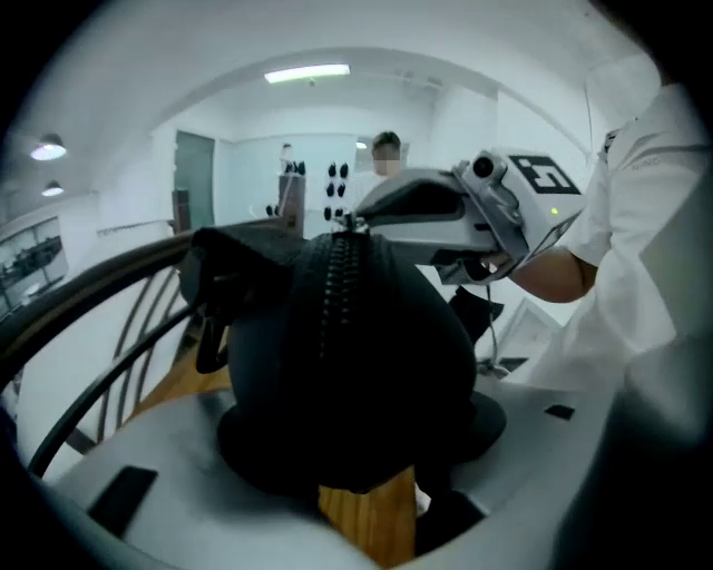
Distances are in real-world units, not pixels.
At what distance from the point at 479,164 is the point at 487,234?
0.212 ft

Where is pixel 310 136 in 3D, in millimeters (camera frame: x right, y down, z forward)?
(-849, -2533, 2259)

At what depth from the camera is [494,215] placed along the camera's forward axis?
0.103 metres

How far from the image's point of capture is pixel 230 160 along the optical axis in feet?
7.776

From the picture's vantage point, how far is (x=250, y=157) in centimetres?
239.0

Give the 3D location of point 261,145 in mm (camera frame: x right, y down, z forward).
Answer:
(-1816, -2569, 2302)

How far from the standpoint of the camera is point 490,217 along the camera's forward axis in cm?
10.3

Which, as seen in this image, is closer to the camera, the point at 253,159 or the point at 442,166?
the point at 442,166

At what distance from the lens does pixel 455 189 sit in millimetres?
122

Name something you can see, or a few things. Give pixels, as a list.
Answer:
- black glasses case (347,356)
- zip (333,278)

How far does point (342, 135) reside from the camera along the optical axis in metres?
2.248

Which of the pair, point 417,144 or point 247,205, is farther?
point 247,205

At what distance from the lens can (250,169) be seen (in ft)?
8.157

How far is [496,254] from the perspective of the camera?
0.106 meters

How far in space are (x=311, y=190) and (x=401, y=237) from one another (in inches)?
122.84

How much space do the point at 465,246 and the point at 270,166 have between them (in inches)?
141.86

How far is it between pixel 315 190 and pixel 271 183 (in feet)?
2.924

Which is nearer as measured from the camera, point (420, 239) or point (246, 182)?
point (420, 239)
